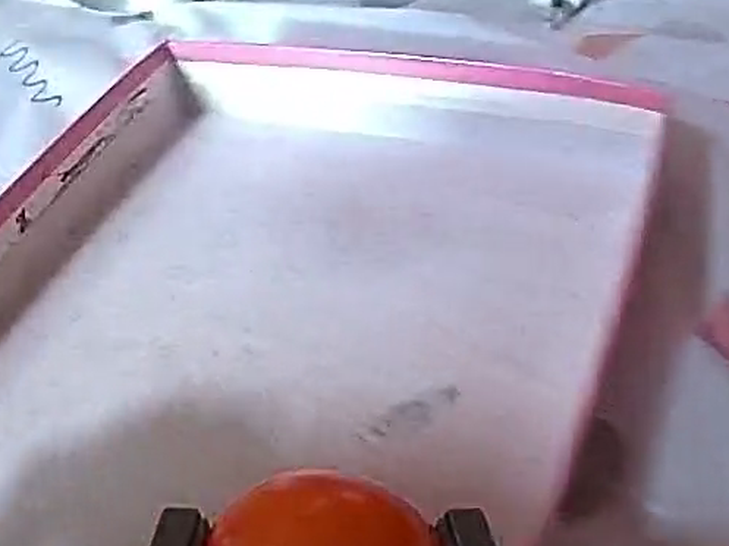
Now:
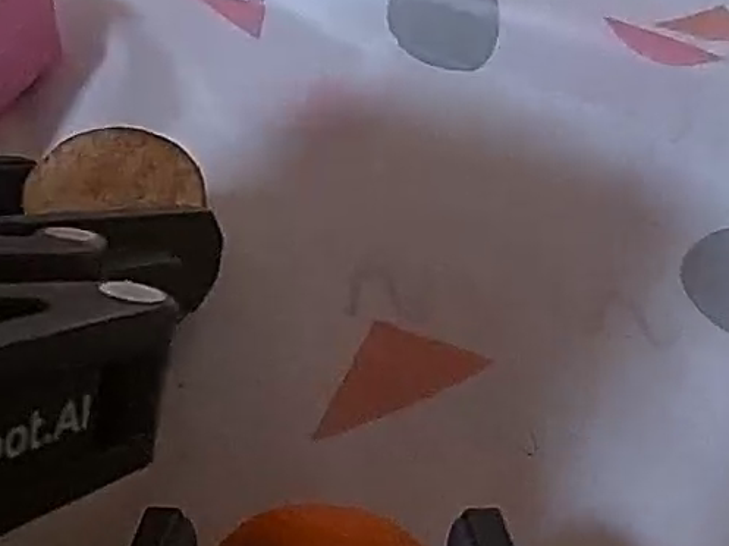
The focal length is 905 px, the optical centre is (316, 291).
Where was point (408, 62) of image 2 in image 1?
out of view
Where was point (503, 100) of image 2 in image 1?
out of view
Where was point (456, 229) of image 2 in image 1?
out of view
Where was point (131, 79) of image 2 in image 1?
out of view
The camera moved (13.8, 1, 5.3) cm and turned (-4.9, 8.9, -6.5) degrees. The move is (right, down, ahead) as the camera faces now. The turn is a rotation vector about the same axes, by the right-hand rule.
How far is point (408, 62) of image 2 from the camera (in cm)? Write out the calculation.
In image 1: out of view, so can't triangulate
Estimated depth ≈ 22.7 cm
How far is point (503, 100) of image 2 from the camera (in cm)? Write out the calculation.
In image 1: out of view, so can't triangulate
Estimated depth ≈ 21.9 cm
